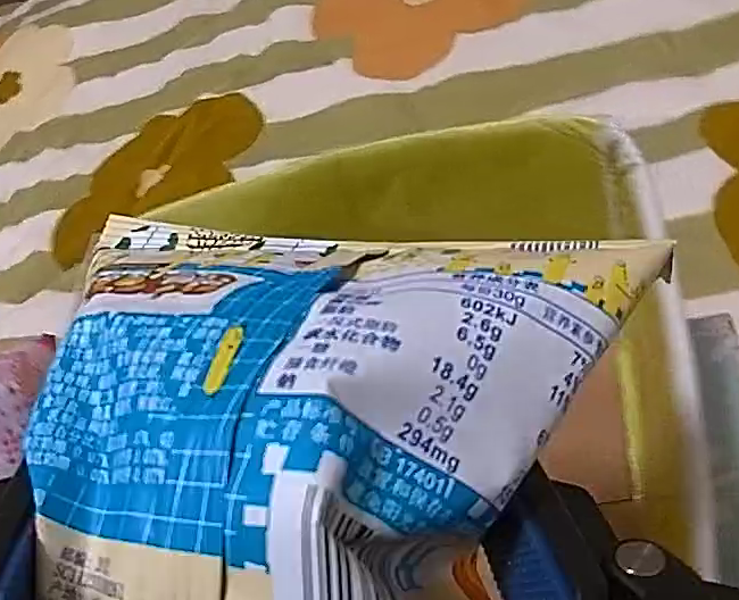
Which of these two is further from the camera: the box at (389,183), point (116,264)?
box at (389,183)
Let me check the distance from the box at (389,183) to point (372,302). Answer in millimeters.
219
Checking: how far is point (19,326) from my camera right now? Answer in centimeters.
74.3
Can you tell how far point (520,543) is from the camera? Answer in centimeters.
9.4
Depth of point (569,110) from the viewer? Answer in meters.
0.665
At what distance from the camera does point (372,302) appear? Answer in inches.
3.7
